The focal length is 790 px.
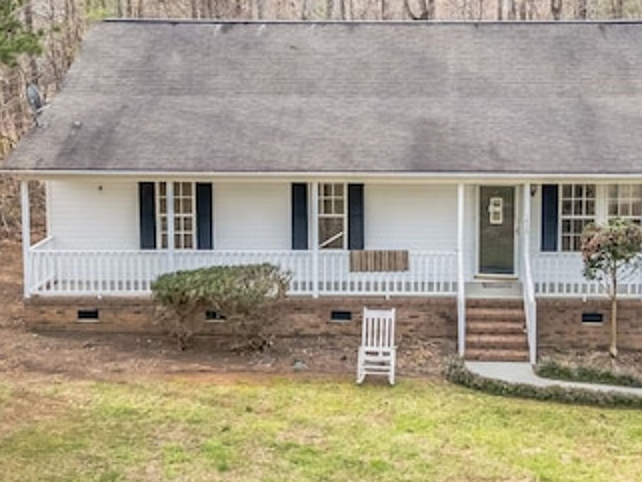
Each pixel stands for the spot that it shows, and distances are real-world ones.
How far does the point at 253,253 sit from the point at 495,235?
4171mm

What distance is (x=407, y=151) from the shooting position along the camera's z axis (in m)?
12.7

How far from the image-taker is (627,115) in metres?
13.1

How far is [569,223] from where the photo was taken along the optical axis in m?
13.1

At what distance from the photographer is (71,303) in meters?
13.2

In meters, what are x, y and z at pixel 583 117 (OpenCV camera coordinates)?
(4.49, -2.12, 13.11)

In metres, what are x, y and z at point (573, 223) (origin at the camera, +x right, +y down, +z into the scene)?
(4.28, -0.30, 13.13)

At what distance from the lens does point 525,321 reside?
12.4 m

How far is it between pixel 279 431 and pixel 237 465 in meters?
0.95

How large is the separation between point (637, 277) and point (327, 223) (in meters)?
5.15

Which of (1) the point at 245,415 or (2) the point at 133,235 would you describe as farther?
(2) the point at 133,235

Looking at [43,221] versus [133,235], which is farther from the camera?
[43,221]

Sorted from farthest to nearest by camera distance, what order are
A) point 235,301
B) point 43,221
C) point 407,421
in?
1. point 43,221
2. point 235,301
3. point 407,421

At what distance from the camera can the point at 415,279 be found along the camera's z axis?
12867 millimetres

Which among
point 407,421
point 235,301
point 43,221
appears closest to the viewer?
point 407,421

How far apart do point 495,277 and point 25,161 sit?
7932 mm

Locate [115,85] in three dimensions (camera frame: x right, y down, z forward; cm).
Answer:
(-372, -286, 1458)

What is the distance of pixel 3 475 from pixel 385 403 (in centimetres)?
444

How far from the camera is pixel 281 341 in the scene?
1288cm

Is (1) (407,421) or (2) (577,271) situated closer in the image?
(1) (407,421)

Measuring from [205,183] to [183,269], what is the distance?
1.46 metres

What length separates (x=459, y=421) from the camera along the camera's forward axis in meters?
9.81

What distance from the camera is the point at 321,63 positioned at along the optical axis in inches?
592
